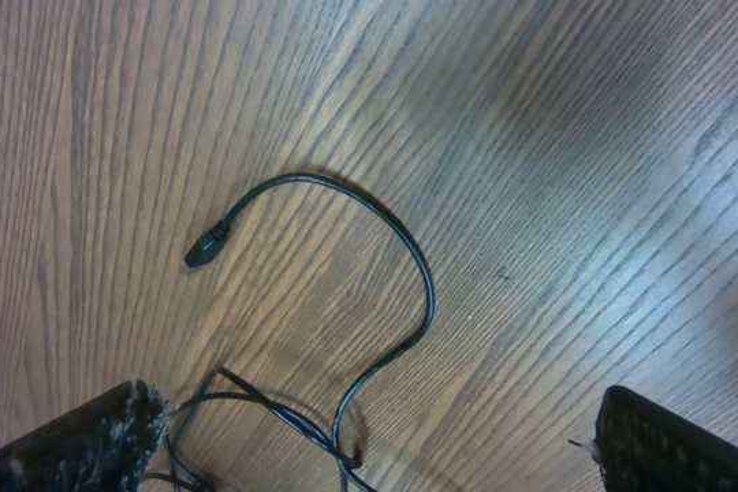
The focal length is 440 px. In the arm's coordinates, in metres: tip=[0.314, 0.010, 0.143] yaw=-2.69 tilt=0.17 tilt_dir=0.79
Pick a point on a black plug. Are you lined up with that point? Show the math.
Black plug: at (207, 246)
Where the gripper would land: (433, 174)
Gap right in the picture: about -0.136 m
Gap up in the picture: about -0.054 m
Picture right, in the arm's axes = (cos(yaw), sin(yaw)) = (cos(-2.69), sin(-2.69)) = (-0.900, -0.436)
Picture up, in the arm's axes = (-sin(yaw), cos(yaw)) = (0.436, -0.900)
Move = gap right * picture right + gap up * picture up = -0.136 * (-0.900, -0.436) + (-0.054) * (0.436, -0.900) = (0.099, 0.108) m
New position = tip + move = (0.314, 0.010) + (0.099, 0.108) = (0.413, 0.118) m
Length of the move = sqrt(0.099^2 + 0.108^2) = 0.147 m
Lined up (within 0.02 m)? 0.147 >= 0.02, so no
